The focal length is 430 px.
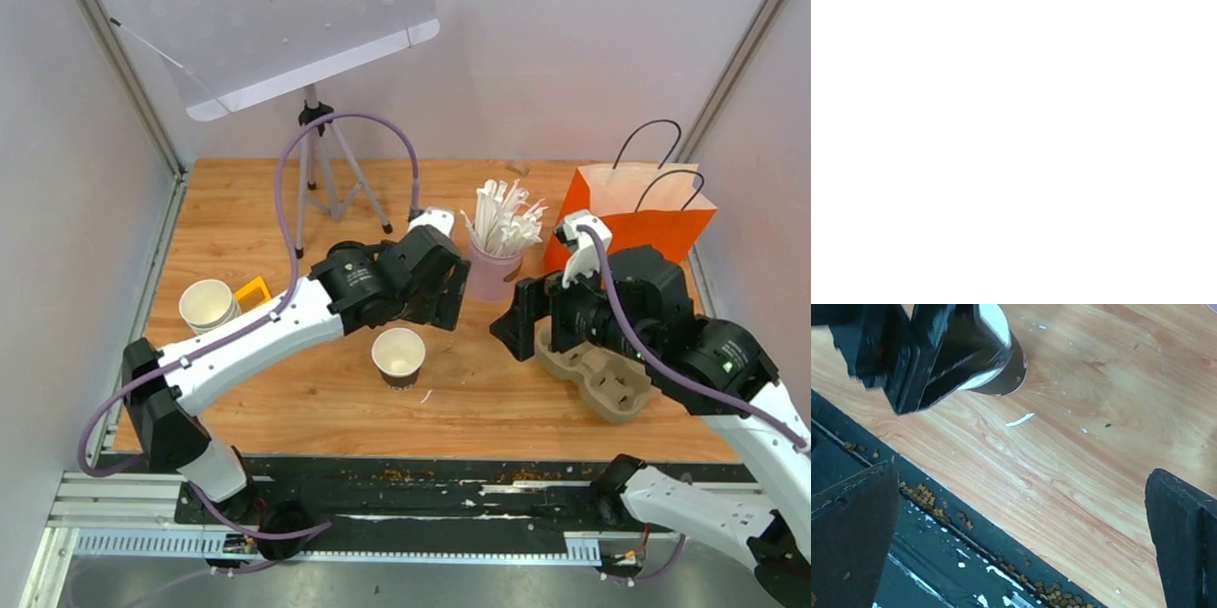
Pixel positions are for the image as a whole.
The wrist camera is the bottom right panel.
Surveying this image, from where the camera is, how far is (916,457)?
0.506m

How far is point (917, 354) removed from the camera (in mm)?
192

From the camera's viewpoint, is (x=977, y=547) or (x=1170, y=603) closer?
(x=1170, y=603)

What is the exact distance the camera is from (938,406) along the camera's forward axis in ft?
1.641

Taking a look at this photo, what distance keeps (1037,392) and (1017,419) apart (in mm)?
37

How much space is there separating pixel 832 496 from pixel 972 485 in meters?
0.371

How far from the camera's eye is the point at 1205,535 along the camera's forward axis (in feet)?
0.306

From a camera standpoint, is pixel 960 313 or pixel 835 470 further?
pixel 835 470

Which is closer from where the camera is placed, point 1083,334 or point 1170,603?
point 1170,603

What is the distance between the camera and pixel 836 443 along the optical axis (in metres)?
0.548

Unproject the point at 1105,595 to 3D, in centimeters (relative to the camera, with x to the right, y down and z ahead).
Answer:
(9.2, 13.8, 43.1)

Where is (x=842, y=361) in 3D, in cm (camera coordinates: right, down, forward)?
(-21.8, -12.1, 54.6)

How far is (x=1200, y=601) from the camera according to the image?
0.097m

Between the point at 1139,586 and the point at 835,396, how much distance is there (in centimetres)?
42.3

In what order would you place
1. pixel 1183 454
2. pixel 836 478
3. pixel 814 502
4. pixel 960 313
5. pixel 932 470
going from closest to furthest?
pixel 814 502, pixel 960 313, pixel 1183 454, pixel 932 470, pixel 836 478

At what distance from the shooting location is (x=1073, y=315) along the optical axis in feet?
1.492

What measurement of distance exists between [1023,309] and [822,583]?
1.390 ft

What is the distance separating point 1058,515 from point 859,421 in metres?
0.272

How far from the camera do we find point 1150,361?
427 mm

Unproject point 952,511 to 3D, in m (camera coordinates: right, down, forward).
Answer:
(-0.071, 0.063, 0.508)

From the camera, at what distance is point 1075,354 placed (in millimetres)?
452

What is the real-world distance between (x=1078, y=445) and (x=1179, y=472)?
0.344 ft

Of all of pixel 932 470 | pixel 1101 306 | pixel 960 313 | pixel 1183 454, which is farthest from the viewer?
pixel 932 470
